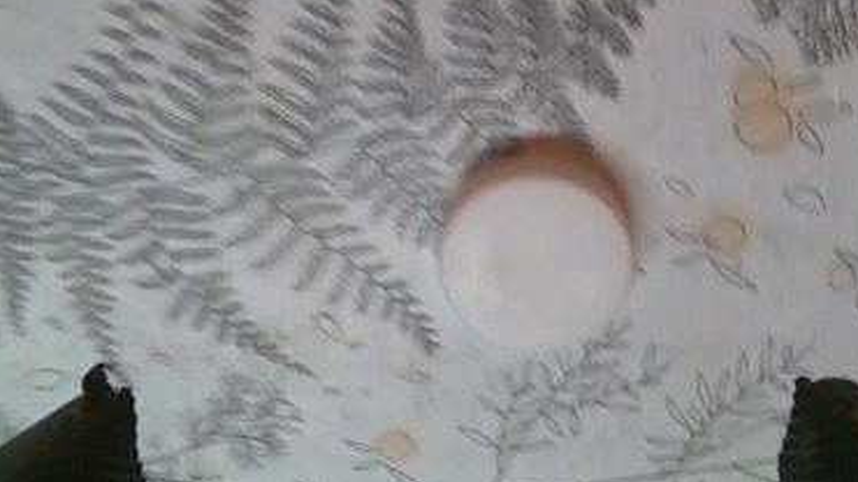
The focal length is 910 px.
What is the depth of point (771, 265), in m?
0.187
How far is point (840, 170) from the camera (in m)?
0.180
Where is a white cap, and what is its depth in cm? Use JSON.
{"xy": [536, 239], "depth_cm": 17.8}
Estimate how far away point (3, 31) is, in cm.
18.5
